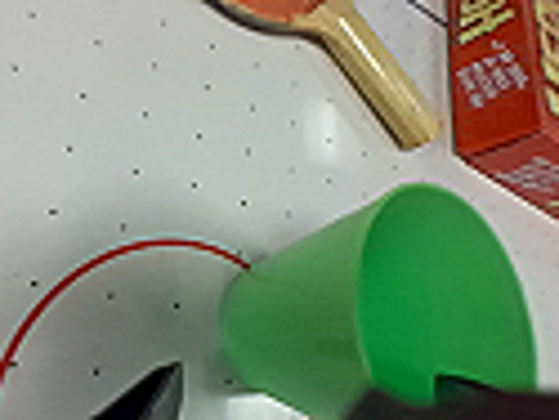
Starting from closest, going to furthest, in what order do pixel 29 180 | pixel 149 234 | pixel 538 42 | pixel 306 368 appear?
1. pixel 306 368
2. pixel 29 180
3. pixel 149 234
4. pixel 538 42

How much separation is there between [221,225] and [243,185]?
24 millimetres

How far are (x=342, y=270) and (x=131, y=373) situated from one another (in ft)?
0.300

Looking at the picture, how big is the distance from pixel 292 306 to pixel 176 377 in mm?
39

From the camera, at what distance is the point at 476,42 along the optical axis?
321mm

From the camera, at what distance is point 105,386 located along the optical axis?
0.442ft

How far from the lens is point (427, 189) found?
5.07 inches

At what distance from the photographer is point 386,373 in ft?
0.530

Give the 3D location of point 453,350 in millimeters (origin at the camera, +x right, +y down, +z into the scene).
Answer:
(60, 49, 148)

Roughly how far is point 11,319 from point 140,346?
0.044 m

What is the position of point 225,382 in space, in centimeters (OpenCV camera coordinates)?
(-2.2, 6.9, 16.0)

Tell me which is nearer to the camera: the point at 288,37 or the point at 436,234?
the point at 436,234

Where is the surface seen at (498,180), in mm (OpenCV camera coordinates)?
(162, -22, 318)

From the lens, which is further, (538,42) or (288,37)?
(538,42)

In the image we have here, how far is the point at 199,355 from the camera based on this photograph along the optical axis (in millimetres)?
156

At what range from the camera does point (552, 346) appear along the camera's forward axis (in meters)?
0.306

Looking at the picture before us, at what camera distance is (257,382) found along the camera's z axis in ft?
0.482

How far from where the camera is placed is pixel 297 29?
9.01 inches

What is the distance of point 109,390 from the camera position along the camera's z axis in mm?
135

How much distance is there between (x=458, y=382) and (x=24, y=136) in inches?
6.29

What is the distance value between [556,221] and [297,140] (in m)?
0.269

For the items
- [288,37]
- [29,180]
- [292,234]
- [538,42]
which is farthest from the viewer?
[538,42]

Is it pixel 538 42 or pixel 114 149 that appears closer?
pixel 114 149
